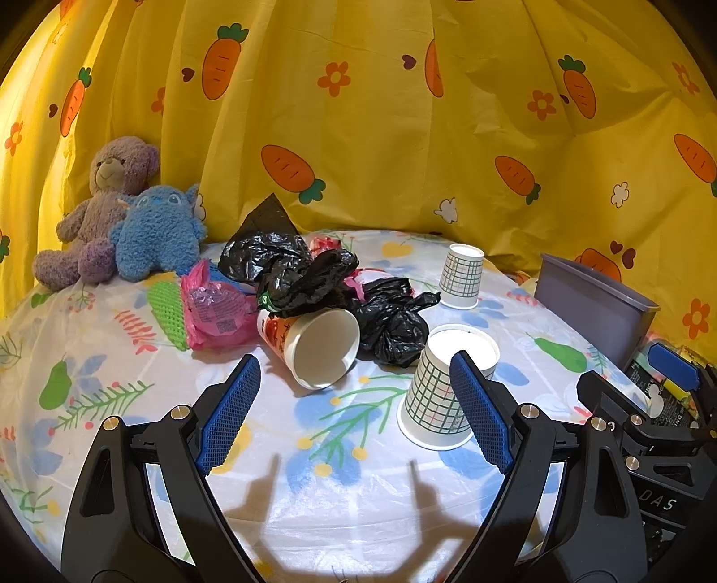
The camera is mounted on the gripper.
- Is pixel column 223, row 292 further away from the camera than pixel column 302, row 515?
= Yes
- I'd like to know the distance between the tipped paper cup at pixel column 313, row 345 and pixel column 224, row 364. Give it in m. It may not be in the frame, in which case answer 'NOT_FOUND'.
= 0.104
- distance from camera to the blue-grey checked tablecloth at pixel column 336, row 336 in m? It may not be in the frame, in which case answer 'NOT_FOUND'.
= NOT_FOUND
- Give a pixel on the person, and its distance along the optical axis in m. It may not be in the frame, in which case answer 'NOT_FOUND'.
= NOT_FOUND
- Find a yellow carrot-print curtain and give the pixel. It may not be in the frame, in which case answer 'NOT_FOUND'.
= column 403, row 134
